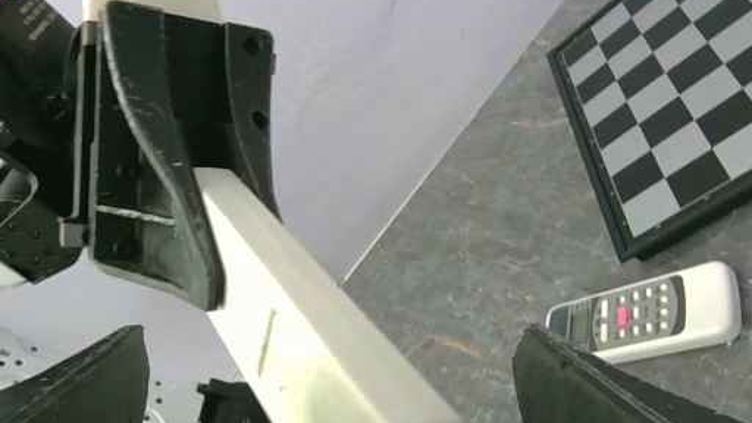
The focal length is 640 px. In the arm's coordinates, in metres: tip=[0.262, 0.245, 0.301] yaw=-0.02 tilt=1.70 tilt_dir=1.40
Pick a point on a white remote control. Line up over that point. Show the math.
White remote control: pixel (667, 315)
Going straight down, the gripper lands at: (330, 336)
Error right in the picture ~ 0.012 m
Error up in the picture ~ 0.185 m
Picture right, in the arm's axes = (cos(yaw), sin(yaw)) = (cos(-0.02), sin(-0.02)) = (1.000, -0.020)
Picture up, in the arm's axes = (-sin(yaw), cos(yaw)) = (0.020, 1.000)
Move = error right * picture right + error up * picture up = 0.012 * (1.000, -0.020) + 0.185 * (0.020, 1.000) = (0.016, 0.185) m
New position = tip + move = (0.262, 0.245) + (0.016, 0.185) = (0.278, 0.430) m
Length of the move = sqrt(0.016**2 + 0.185**2) = 0.186 m
Lined up before the move (within 0.02 m)? 0.186 >= 0.02, so no
